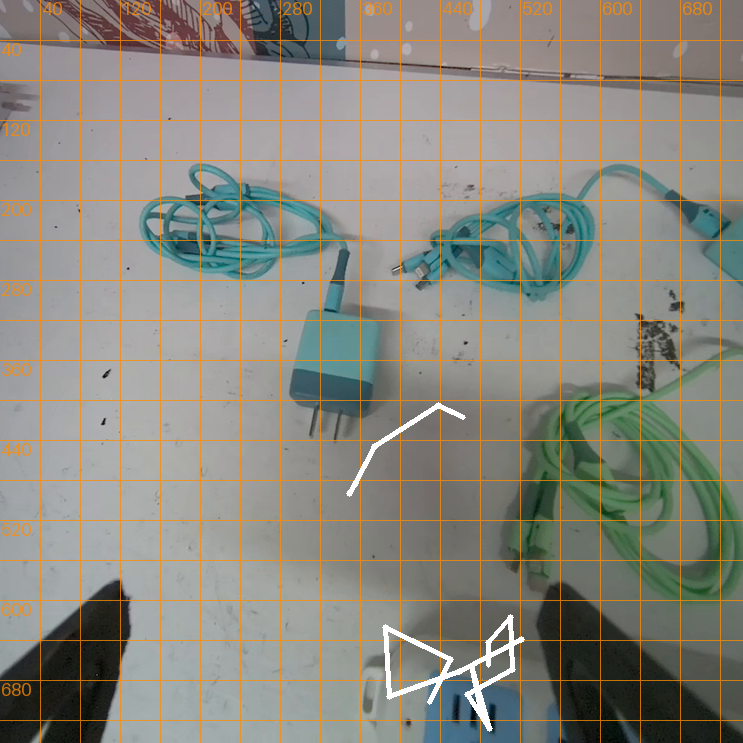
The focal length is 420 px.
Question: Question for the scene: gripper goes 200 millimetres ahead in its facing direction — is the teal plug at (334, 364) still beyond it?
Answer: No

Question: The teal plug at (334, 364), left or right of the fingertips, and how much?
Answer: Left 2 millimetres

